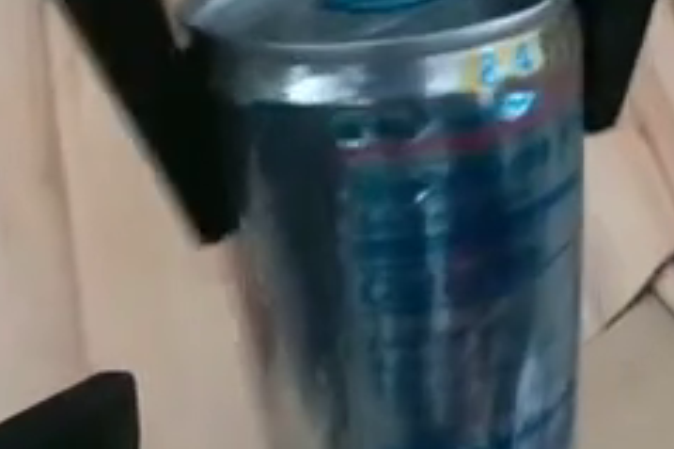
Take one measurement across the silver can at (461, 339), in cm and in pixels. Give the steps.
Physical size ≈ 4.6 cm
Opposite edges: (257, 364), (579, 325)
Apparent size = √((579 - 257)² + (364 - 325)²) = 324 px
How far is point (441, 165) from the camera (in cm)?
10.5
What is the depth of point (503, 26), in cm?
10.2
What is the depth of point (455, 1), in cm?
11.1
